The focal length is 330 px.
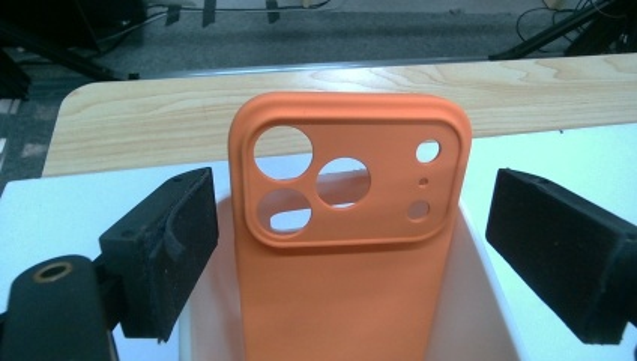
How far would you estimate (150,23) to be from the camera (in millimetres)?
1285

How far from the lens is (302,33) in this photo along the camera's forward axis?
132.7 cm

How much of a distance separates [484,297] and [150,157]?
0.782ft

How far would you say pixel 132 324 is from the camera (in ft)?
0.220

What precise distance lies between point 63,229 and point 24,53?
1379 millimetres

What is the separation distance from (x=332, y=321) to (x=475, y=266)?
4.8 cm

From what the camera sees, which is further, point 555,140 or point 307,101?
point 555,140

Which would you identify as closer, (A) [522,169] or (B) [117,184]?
(B) [117,184]

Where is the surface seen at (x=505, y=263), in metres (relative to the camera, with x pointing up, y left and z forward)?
(-0.054, -0.120, 0.208)

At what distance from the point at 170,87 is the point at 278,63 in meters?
1.025

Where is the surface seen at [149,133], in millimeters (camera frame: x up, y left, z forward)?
(38, 133, 256)

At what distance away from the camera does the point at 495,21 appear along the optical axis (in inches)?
57.29

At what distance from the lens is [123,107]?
0.875 ft

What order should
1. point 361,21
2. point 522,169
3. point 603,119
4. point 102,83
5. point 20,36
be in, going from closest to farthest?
point 522,169 → point 102,83 → point 603,119 → point 20,36 → point 361,21

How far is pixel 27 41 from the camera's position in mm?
922

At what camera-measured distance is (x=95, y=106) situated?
26.5cm

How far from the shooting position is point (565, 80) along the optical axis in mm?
326
